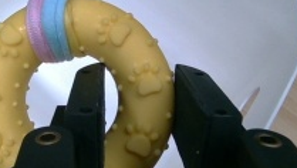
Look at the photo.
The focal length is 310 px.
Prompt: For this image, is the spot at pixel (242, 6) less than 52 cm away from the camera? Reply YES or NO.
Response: YES

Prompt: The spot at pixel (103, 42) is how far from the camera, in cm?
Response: 9.3

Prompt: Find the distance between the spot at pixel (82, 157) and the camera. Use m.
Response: 0.076

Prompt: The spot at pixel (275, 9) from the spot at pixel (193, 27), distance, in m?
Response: 0.083

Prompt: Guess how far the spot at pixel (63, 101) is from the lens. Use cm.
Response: 30.8

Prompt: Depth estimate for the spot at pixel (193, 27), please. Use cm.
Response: 29.7

